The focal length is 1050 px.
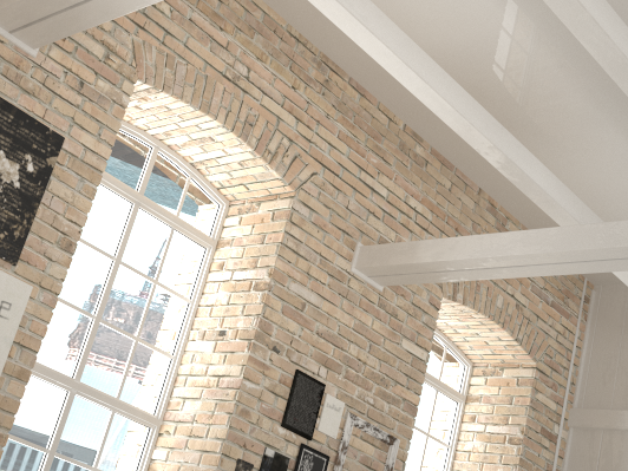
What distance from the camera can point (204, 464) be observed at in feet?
21.2

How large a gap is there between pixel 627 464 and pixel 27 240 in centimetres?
568

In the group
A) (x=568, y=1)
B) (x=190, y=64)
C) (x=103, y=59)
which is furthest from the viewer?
(x=190, y=64)

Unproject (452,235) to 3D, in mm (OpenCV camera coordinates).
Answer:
(1091, 0, 8351)

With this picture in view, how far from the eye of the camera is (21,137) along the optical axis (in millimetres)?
5544

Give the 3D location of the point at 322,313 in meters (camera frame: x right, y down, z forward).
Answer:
(0.06, 0.53, 7.17)

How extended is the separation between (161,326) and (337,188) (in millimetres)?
1559

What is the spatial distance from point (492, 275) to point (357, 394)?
1.29 m

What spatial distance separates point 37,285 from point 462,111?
270 centimetres

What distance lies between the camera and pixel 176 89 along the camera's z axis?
6.36 meters

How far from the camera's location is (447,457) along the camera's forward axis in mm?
9205

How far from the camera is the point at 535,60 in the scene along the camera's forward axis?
270 inches

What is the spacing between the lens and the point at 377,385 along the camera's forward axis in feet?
24.7

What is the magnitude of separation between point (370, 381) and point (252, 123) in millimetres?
2043

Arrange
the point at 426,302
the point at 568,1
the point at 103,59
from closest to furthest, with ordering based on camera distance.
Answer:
the point at 568,1
the point at 103,59
the point at 426,302

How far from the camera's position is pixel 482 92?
737cm

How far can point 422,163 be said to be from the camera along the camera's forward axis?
8.13 meters

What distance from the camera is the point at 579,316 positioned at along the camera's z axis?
9662mm

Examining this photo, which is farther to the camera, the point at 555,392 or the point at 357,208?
the point at 555,392

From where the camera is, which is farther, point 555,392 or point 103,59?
point 555,392

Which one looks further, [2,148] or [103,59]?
[103,59]

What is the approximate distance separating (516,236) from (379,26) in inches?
64.9

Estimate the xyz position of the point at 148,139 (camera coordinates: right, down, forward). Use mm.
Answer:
(-1113, -641, 7020)
